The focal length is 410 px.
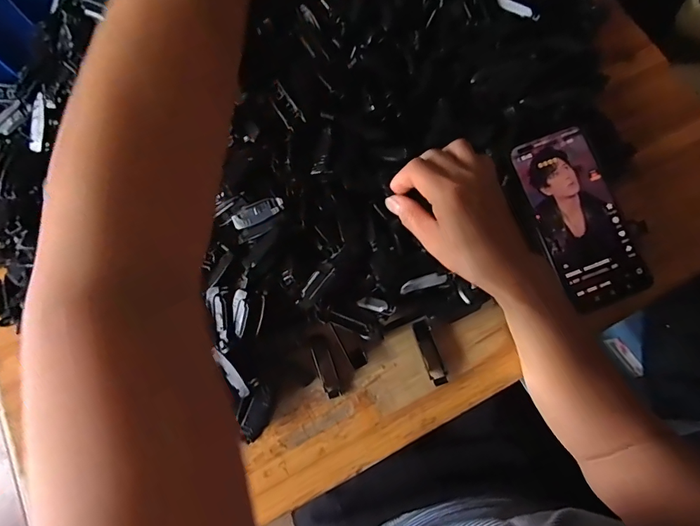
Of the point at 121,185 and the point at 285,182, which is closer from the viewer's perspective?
the point at 121,185

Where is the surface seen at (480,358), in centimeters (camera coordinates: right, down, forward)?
(11.6, 8.6, 36.3)

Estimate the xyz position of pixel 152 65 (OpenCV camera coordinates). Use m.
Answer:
(-0.082, -0.082, 0.168)

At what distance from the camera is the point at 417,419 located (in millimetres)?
350

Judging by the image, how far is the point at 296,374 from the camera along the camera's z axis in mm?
359

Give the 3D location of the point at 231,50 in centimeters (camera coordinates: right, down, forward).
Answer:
(-5.8, -10.4, 20.0)

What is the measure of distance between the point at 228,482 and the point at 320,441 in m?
0.19

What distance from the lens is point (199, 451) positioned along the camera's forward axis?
0.16 m

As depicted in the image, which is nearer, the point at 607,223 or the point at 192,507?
the point at 192,507

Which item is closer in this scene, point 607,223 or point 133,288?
point 133,288

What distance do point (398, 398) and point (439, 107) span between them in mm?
271

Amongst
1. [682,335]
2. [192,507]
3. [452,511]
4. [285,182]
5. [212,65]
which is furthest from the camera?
[682,335]

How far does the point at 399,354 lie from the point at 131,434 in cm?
25.5

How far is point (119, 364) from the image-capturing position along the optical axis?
150 millimetres

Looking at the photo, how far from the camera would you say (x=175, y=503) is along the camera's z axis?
14.4 centimetres

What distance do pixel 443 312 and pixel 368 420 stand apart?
11.3 centimetres

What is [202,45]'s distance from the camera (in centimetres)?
18.3

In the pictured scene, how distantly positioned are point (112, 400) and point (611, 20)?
56.2 cm

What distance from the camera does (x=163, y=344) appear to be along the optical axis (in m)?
0.17

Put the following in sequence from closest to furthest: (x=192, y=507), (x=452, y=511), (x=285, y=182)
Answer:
1. (x=192, y=507)
2. (x=285, y=182)
3. (x=452, y=511)

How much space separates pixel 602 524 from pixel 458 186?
0.23 meters

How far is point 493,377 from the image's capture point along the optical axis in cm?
36.1

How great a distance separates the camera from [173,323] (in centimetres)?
17.6
